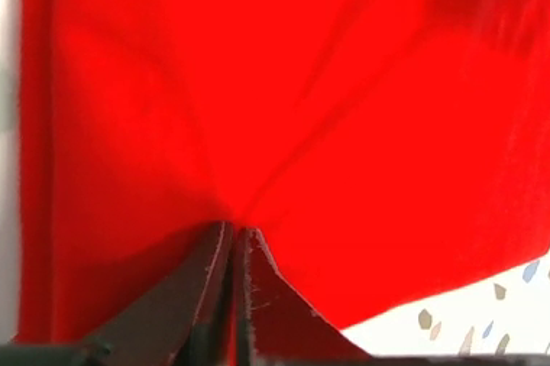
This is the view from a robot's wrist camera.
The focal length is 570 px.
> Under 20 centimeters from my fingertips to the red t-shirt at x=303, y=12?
Yes
